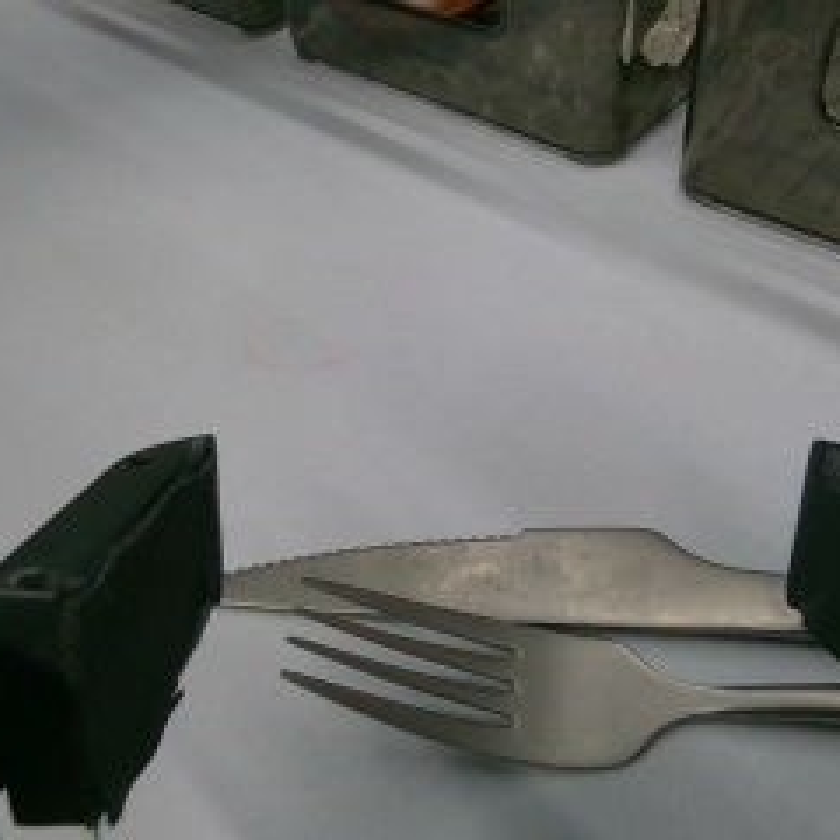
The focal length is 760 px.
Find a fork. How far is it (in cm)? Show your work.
Pixel: (575, 701)
Endpoints: (566, 763), (590, 640)
Size in pixels = √((590 − 566)² + (763 − 640)²) = 125 px
True size ≈ 2.1 cm
Distance from the camera = focal length × true size / size in pixels = 760 × 2.1 / 125 = 12.8 cm
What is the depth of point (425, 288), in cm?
20.1
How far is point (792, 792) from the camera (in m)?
0.12
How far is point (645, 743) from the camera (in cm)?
12.2
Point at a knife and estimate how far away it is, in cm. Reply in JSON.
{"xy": [614, 579], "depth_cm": 14.1}
